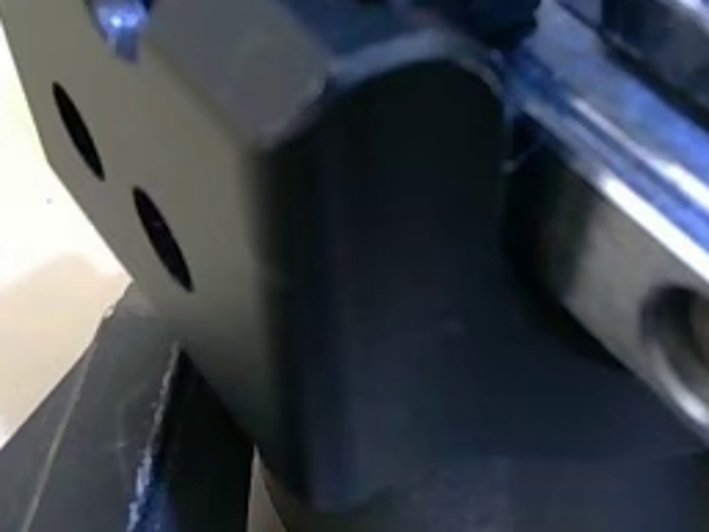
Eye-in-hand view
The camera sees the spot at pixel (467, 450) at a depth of 2.4 inches.
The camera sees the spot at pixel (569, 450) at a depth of 2.6 inches.
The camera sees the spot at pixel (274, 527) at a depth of 3.8 inches.
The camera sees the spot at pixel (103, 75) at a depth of 2.3 inches.
